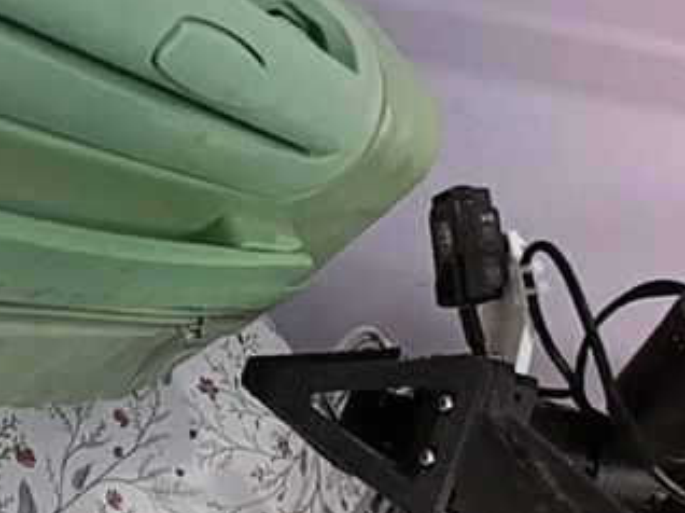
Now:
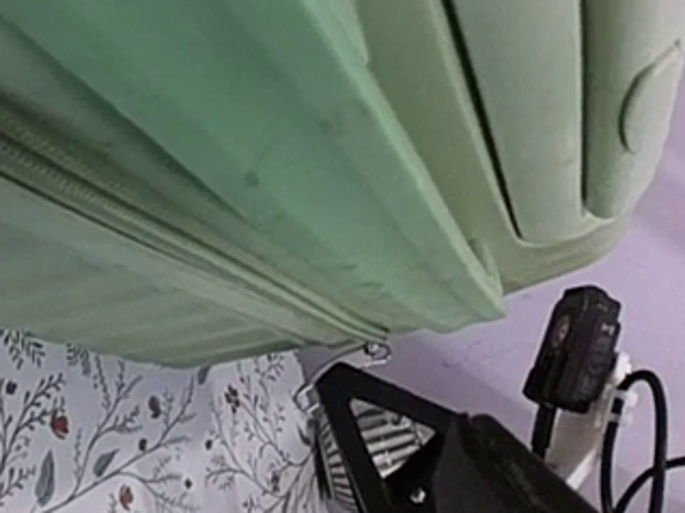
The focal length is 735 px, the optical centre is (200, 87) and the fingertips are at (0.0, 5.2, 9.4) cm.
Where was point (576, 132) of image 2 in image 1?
[166, 114]
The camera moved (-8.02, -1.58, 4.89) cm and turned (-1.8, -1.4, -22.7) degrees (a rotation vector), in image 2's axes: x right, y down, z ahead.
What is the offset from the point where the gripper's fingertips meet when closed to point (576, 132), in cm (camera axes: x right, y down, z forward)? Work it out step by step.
In image 1: (166, 114)
Lens distortion: too large to triangulate
Depth by eye ≈ 13.8 cm
Right of the camera ≈ 7.8 cm
Down from the camera ≈ 0.9 cm
From the fingertips = (right, down, depth) - fingertips = (7.8, 0.9, 13.8) - (0.0, 5.2, 9.4) = (7.8, -4.3, 4.4) cm
Between the fingers? no
